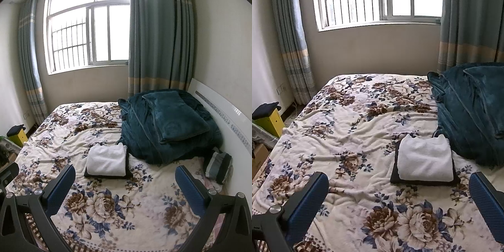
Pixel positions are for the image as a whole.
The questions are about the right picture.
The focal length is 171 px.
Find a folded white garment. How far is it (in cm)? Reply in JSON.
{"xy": [425, 159], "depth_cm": 74.5}
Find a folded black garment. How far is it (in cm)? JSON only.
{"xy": [395, 174], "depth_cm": 75.2}
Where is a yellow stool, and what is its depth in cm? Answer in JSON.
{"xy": [271, 118], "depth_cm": 142.1}
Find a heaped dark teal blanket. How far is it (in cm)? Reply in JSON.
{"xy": [494, 111], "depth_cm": 81.9}
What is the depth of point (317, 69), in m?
1.986
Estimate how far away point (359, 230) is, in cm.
57.1
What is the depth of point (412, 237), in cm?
55.8
